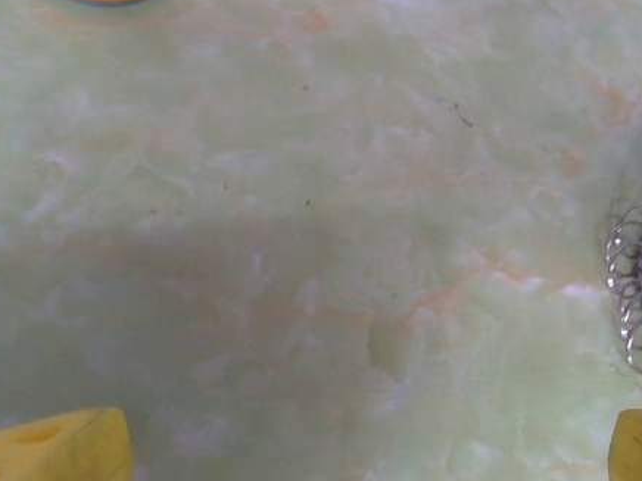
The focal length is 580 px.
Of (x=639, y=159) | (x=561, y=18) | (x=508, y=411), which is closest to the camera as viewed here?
(x=508, y=411)

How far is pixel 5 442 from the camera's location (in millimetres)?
82

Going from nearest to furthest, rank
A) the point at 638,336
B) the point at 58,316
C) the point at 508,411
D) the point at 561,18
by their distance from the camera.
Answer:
the point at 58,316
the point at 508,411
the point at 638,336
the point at 561,18

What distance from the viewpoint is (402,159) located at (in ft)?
0.714

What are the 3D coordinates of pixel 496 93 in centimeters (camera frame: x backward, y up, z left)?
(-24.2, 6.3, -7.6)

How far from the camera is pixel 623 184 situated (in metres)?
0.242

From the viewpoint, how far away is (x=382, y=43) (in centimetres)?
23.6

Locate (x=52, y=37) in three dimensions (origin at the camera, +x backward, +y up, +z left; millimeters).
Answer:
(-200, 69, 91)

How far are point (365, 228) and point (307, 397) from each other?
0.201ft

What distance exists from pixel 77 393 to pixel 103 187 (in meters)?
0.063

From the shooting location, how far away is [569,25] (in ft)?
0.886

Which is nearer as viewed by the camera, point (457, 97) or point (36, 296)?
point (36, 296)

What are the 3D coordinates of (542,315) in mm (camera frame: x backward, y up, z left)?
(-209, -28, -82)

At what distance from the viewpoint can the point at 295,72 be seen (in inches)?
8.64

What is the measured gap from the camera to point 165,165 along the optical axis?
19.4 centimetres

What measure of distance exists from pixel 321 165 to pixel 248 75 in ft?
0.144

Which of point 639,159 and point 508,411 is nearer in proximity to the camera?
point 508,411

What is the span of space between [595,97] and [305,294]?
0.557ft

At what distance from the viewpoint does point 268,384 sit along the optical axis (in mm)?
177

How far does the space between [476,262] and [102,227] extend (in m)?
0.128

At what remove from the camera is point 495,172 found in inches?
8.92

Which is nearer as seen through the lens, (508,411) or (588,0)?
(508,411)

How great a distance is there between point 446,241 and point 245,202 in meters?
0.074
